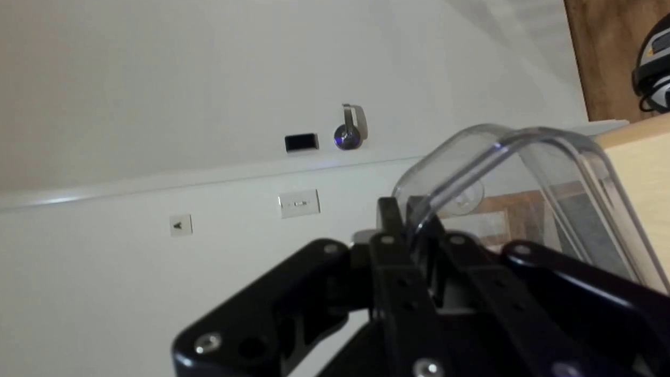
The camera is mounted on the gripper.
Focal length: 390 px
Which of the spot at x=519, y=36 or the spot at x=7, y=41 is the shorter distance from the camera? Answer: spot at x=7, y=41
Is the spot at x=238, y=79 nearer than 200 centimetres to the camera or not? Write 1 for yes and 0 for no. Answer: 1
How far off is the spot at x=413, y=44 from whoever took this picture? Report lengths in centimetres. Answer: 142
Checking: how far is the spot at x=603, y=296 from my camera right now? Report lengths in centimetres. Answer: 10
